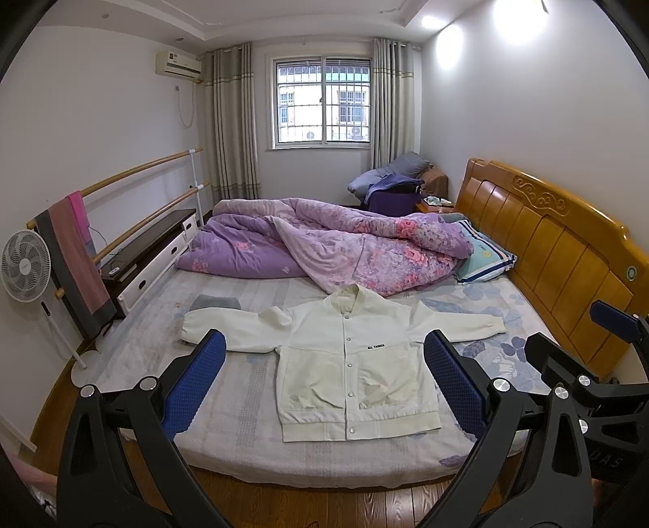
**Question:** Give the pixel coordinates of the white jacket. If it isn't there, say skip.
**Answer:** x=349, y=366

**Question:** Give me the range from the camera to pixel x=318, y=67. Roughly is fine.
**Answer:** 9 feet

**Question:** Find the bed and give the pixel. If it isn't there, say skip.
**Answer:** x=227, y=406

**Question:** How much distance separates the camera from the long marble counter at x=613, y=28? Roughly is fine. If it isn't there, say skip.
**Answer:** skip

